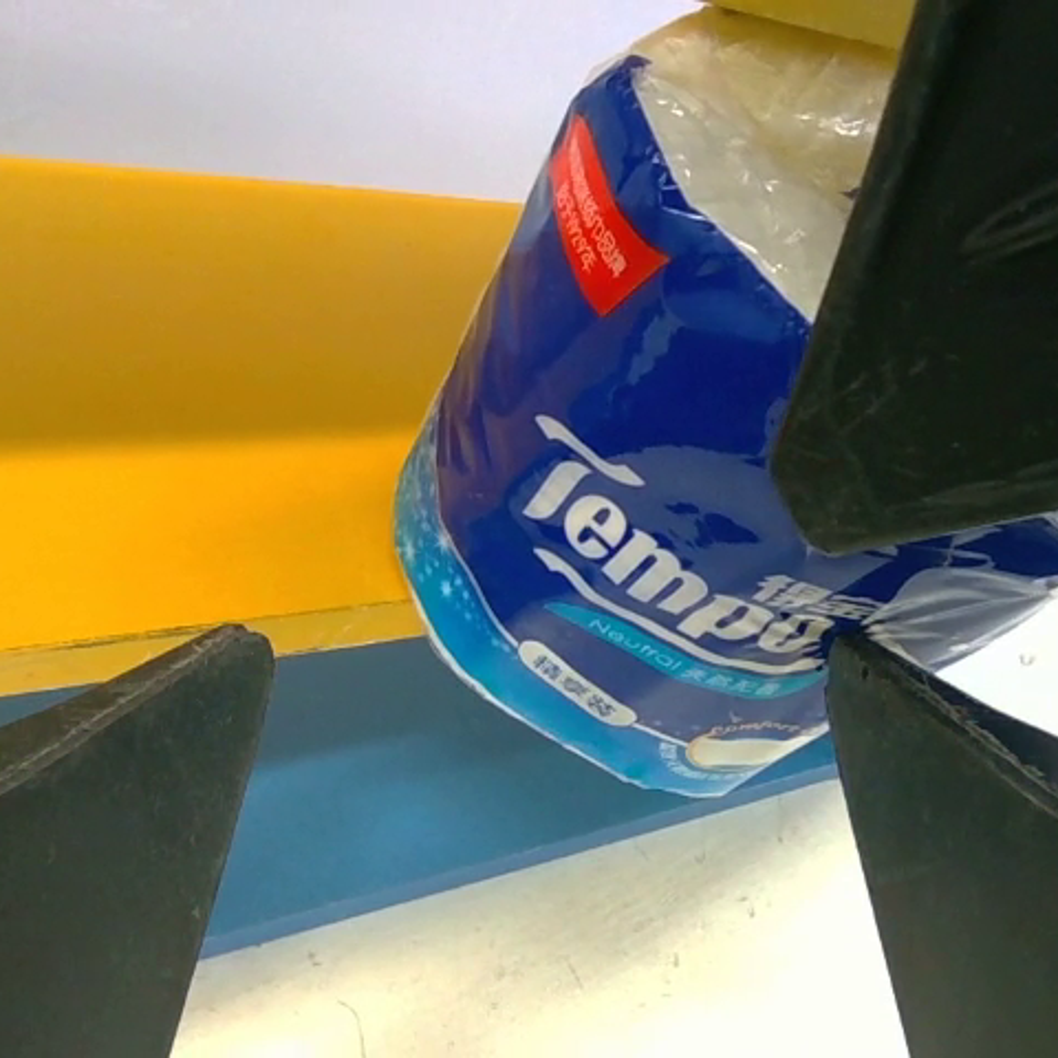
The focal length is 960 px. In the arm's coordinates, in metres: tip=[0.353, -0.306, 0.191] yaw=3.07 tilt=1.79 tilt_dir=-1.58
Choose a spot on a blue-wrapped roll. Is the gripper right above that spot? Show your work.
Blue-wrapped roll: at (618, 508)
Going straight down, the gripper lands at: (541, 649)
Offset right in the image ≈ 0.001 m
Offset up in the image ≈ -0.006 m (measured parallel to the ground, though from here the point appears above the landing spot)
Image right, in the arm's axes = (cos(yaw), sin(yaw)) = (cos(3.07), sin(3.07)) = (-0.997, 0.072)
Image up, in the arm's axes = (-sin(yaw), cos(yaw)) = (-0.072, -0.997)
Move = offset right × image right + offset up × image up = 0.001 × (-0.997, 0.072) + (-0.006) × (-0.072, -0.997) = (-0.001, 0.006) m
New position = tip + move = (0.353, -0.306) + (-0.001, 0.006) = (0.352, -0.300) m
Length of the move = √((-0.001)² + 0.006²) = 0.006 m
Lined up (within 0.02 m)? 0.006 < 0.02, so yes
